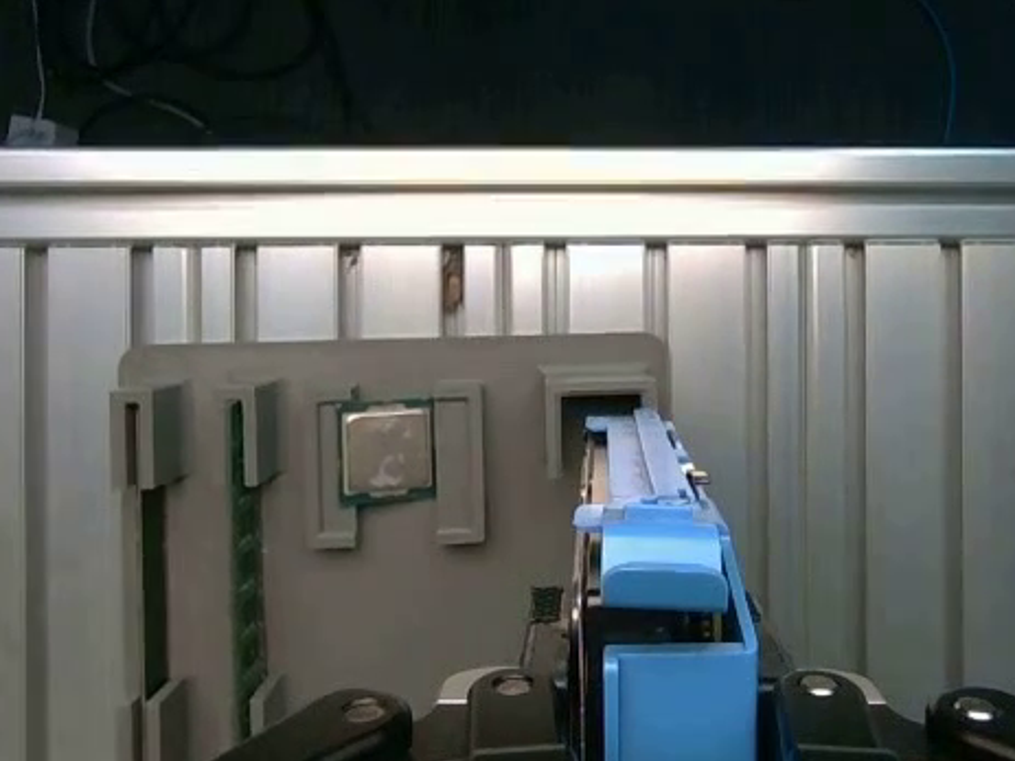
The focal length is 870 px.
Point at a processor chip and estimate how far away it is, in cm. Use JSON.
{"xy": [389, 455], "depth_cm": 32.0}
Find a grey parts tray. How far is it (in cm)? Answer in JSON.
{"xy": [349, 505], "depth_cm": 31.9}
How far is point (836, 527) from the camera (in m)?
0.345
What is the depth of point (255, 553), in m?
0.316
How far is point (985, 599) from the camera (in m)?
0.349
